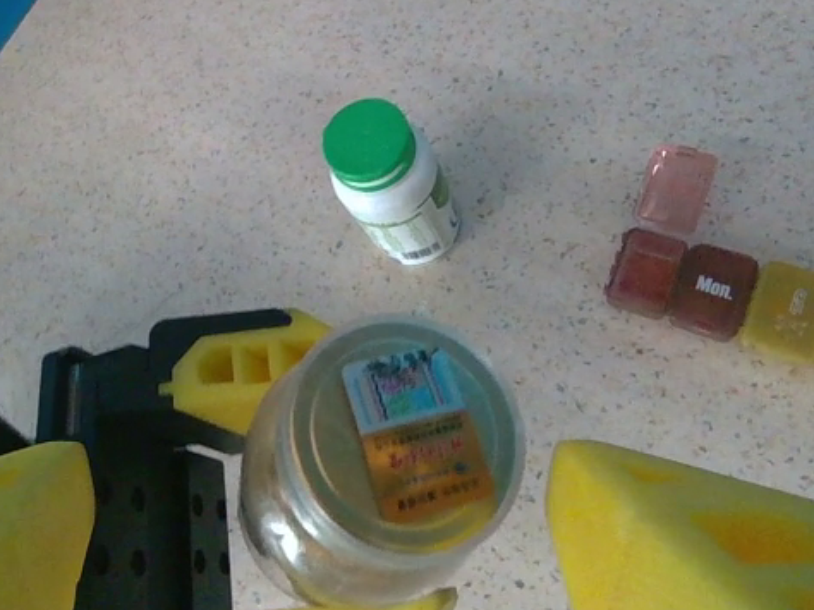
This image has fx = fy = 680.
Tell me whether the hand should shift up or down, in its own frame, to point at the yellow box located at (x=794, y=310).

In the gripper's own frame, pointing straight at the yellow box located at (x=794, y=310) requires the gripper to move down.

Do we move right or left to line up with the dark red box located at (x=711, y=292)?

From what I can see, right.

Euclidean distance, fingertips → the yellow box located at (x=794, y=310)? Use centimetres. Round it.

Roughly 28 centimetres.

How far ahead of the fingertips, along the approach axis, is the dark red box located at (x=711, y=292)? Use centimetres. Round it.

19 centimetres ahead.

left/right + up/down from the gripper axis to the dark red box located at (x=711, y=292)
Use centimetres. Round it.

It's 18 centimetres right and 9 centimetres down in the gripper's frame.

